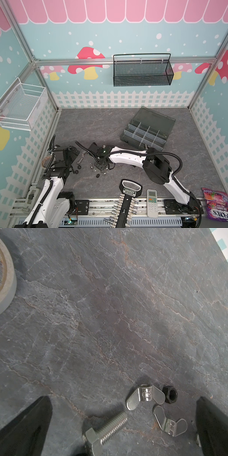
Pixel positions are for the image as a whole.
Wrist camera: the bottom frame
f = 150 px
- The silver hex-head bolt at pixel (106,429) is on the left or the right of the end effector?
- Left.
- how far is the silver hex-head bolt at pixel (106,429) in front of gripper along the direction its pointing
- 32 mm.
